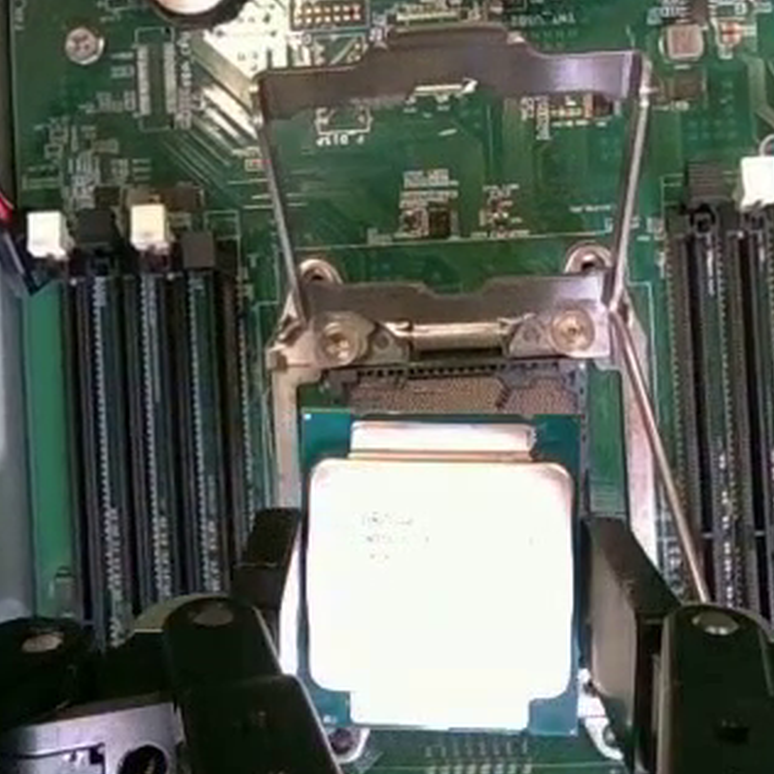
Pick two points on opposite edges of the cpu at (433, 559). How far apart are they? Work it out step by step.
Actual span ≈ 4.4 cm
Opposite edges: (429, 727), (437, 419)
Apparent span = √((437 − 429)² + (727 − 419)²) = 308 px
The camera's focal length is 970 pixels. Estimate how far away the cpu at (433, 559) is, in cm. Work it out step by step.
Distance from the camera = focal length × actual span ÷ apparent span = 970 × 4.4 ÷ 308 = 13.9 cm
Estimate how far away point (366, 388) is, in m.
0.192
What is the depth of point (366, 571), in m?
0.140
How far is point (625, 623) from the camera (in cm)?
11.6
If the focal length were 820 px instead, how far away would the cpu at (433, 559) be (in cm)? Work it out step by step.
Distance from the camera = focal length × actual span ÷ apparent span = 820 × 4.4 ÷ 308 = 11.7 cm
